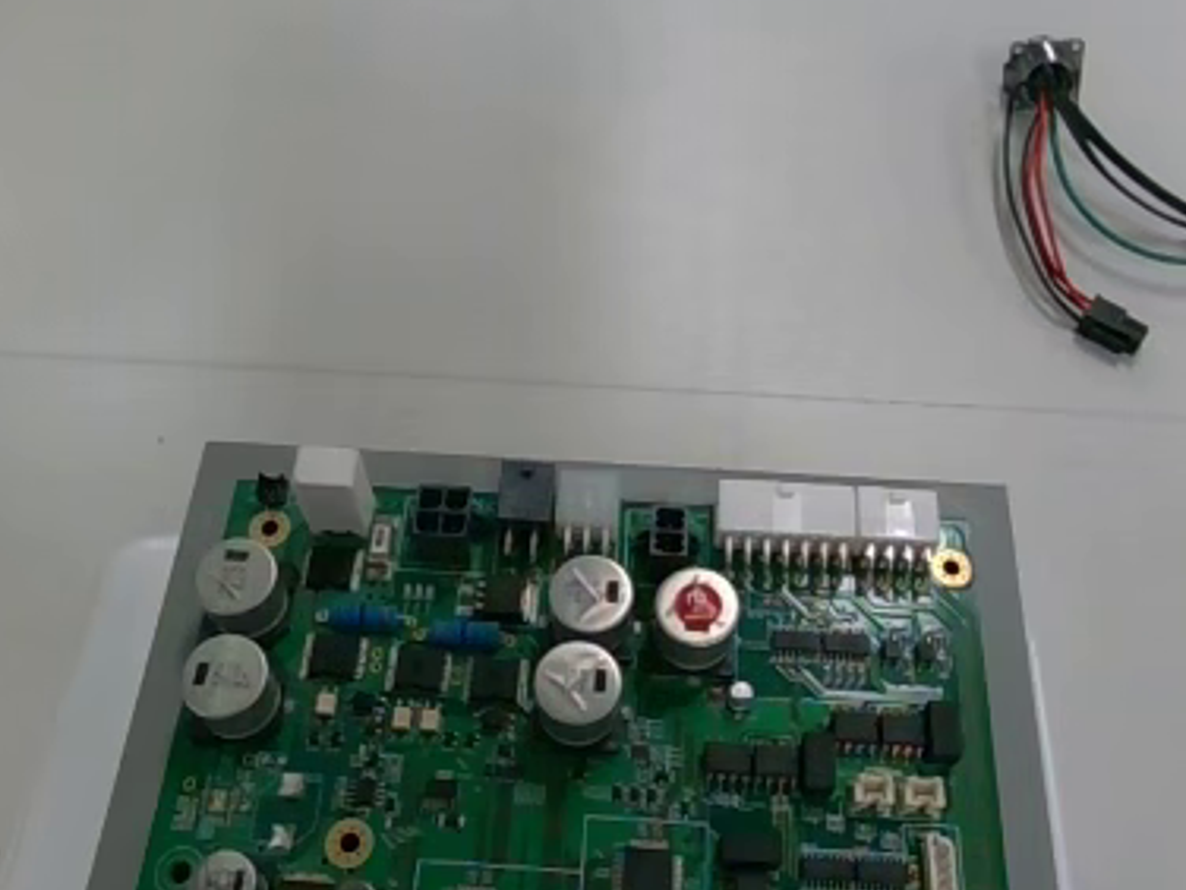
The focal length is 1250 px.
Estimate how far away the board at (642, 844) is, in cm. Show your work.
Actual size ≈ 17.2 cm
Edge pixels: (156, 812), (1006, 869)
Size in the image = √((1006 − 156)² + (869 − 812)²) = 852 px
Distance from the camera = focal length × actual size / size in the image = 1250 × 17.2 / 852 = 25.2 cm
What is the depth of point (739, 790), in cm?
25.4
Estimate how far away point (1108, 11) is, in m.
0.617
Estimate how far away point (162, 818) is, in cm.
25.2
